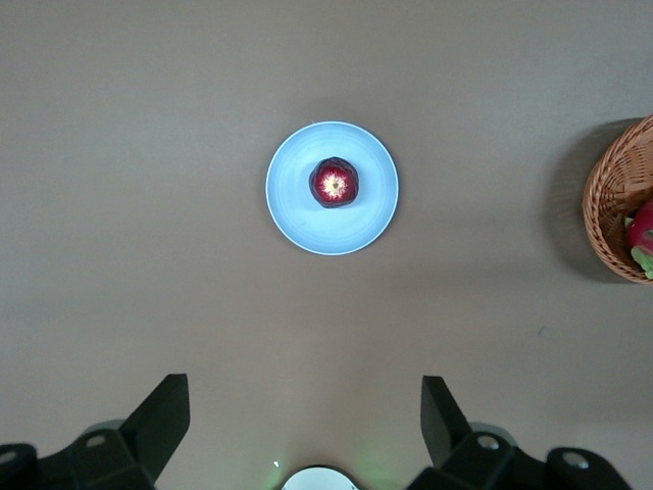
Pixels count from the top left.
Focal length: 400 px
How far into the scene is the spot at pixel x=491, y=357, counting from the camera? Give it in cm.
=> 66.6 cm
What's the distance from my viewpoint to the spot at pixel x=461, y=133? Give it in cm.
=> 59.4 cm
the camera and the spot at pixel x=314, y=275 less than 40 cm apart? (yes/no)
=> no
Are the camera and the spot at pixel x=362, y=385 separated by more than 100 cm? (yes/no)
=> no
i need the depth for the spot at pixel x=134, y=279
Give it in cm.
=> 66.2 cm
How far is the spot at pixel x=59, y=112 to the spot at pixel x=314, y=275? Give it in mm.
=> 473 mm
